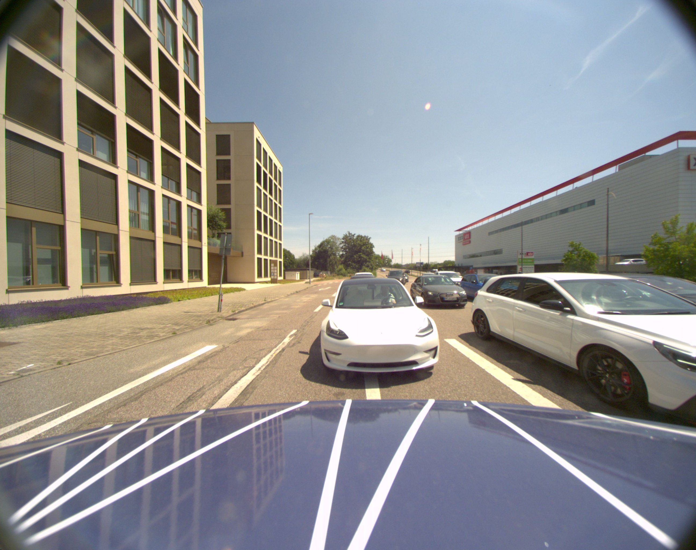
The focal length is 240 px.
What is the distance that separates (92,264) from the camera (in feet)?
44.6

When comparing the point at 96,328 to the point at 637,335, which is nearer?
the point at 637,335

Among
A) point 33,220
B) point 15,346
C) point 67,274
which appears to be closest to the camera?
point 15,346

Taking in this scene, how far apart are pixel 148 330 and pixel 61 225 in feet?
30.2

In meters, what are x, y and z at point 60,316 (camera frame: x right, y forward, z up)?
(-9.93, 8.40, -1.33)

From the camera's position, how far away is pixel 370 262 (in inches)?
3058

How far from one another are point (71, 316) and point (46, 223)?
6230mm

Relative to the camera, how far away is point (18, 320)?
7445mm

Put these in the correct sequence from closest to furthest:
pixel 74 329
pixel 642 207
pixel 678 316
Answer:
pixel 678 316 < pixel 74 329 < pixel 642 207

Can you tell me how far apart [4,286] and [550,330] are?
17.8m

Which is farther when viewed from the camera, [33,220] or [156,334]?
[33,220]

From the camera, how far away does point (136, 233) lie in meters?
15.9

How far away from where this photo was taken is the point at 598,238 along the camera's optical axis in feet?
221

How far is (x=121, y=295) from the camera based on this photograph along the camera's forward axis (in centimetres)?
1470

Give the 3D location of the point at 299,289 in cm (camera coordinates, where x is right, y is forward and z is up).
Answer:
(-515, 2543, -126)

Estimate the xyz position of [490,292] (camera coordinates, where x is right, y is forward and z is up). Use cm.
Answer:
(304, 527, -33)

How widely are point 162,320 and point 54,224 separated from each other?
808 cm

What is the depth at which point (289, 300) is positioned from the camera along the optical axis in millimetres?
16910

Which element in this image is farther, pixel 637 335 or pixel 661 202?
pixel 661 202

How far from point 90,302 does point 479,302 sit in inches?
668

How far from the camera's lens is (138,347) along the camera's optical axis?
6.33m

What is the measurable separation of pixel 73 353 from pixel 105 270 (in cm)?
1192

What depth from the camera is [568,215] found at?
76.9 metres
